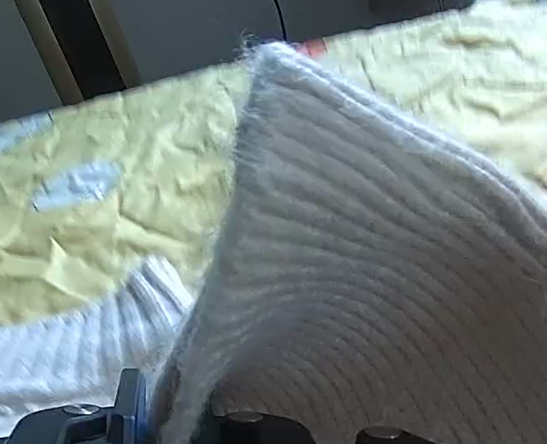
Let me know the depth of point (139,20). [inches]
The depth is 50.7 in.
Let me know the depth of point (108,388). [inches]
The depth is 9.6 in.
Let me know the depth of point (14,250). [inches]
The depth is 15.2 in.
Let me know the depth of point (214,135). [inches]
The depth is 17.9 in.
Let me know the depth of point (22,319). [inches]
The depth is 12.6 in.
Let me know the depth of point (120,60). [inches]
The depth is 36.5 in.
